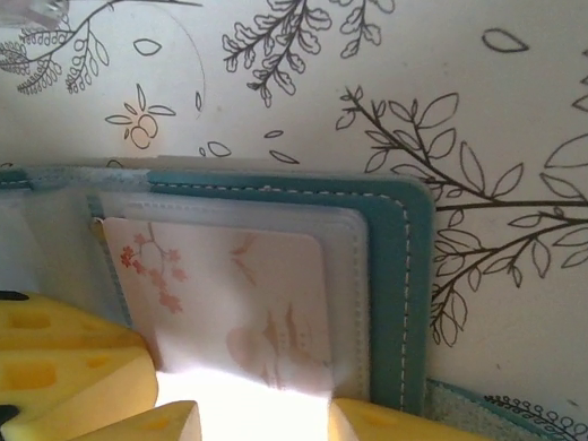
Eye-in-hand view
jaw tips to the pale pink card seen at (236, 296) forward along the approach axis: 9 mm
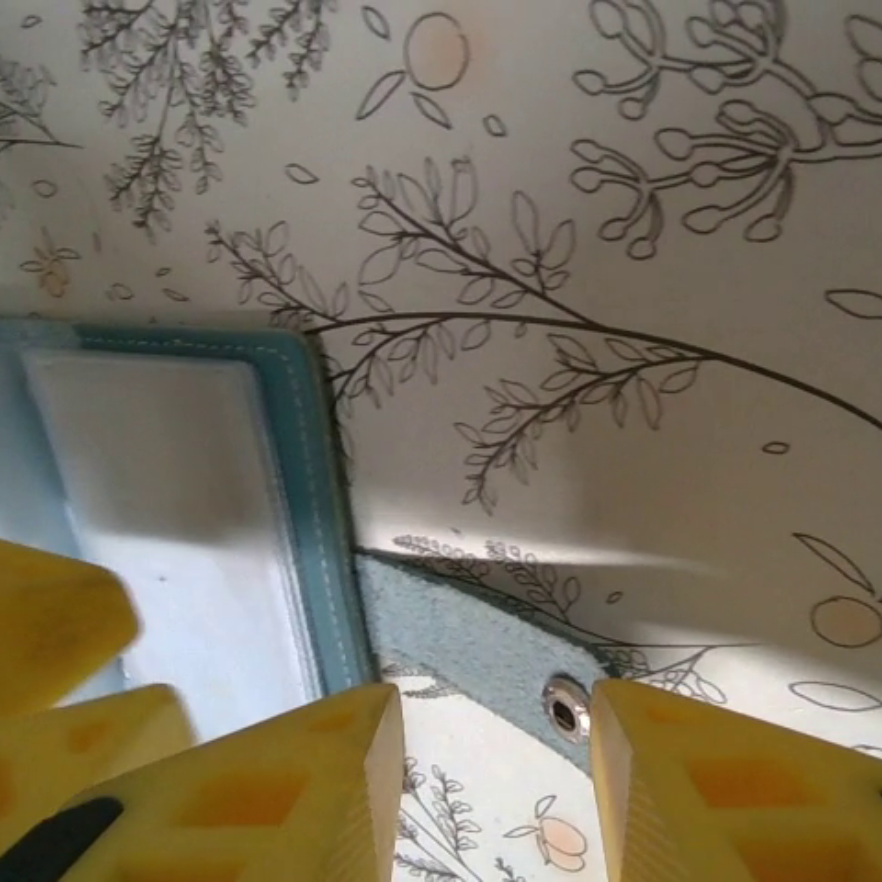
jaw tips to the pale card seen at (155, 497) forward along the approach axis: 51 mm
